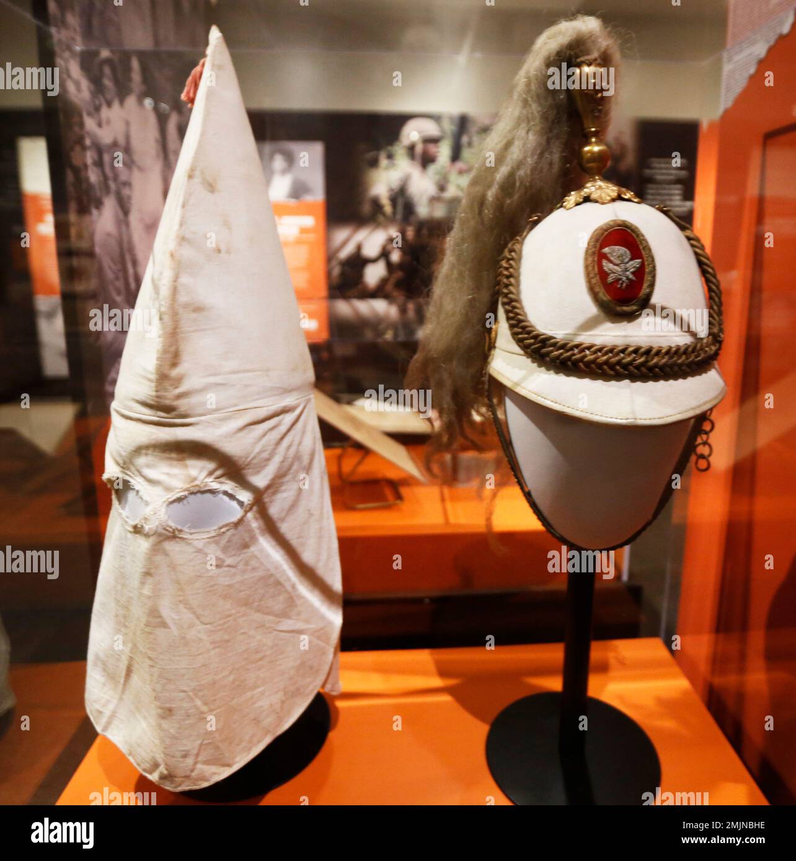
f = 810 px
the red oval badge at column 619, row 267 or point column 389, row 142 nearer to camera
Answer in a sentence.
Of the red oval badge at column 619, row 267 and point column 389, row 142, the shallower in depth is the red oval badge at column 619, row 267.
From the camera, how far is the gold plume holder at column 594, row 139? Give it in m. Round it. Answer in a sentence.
The distance from the camera to the gold plume holder at column 594, row 139 is 0.82 m.
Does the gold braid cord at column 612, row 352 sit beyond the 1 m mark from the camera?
No
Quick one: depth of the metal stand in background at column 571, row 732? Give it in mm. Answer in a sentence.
In this image, the depth of the metal stand in background at column 571, row 732 is roughly 942 mm.
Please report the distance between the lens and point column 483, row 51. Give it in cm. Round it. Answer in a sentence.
In this image, the depth of point column 483, row 51 is roughly 111 cm.
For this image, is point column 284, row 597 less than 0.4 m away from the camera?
No
